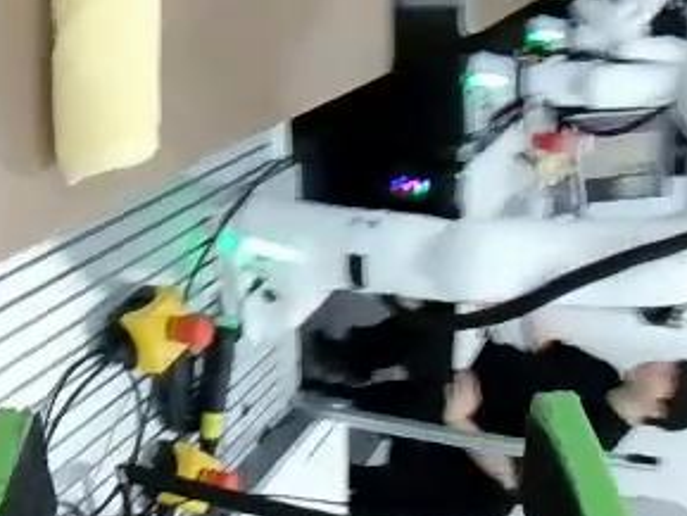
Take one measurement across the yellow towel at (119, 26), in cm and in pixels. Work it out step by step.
Physical span ≈ 7.9 cm
Edge pixels: (52, 29), (161, 25)
Span in the image = √((161 − 52)² + (29 − 25)²) = 109 px
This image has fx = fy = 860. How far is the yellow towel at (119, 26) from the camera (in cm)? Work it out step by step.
Depth = focal length × physical span / span in the image = 860 × 7.9 / 109 = 62.3 cm
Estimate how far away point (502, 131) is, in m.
2.306
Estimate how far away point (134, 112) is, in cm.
60.8
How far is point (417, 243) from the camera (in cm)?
108.3
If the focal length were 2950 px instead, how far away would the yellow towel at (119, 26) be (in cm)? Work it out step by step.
Depth = focal length × physical span / span in the image = 2950 × 7.9 / 109 = 213.8 cm
